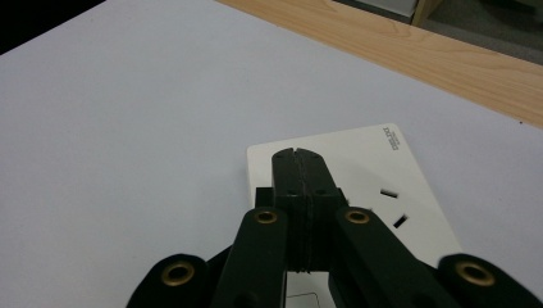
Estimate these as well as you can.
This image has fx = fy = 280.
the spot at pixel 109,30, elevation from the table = 0.0 in
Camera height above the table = 5.8 in
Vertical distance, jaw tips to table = 2.0 in
